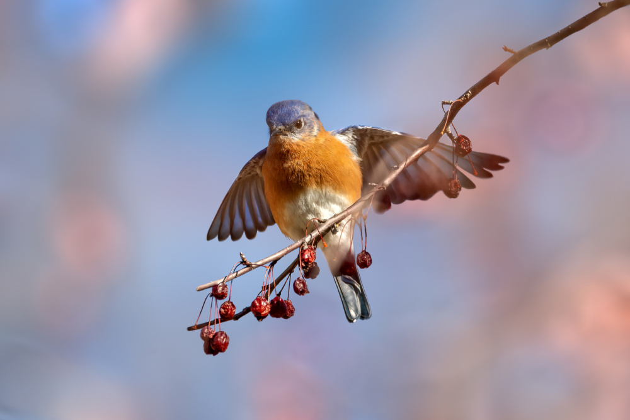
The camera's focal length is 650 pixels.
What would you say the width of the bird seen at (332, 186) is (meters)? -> about 0.155 meters
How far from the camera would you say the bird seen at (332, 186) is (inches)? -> about 13.2 inches
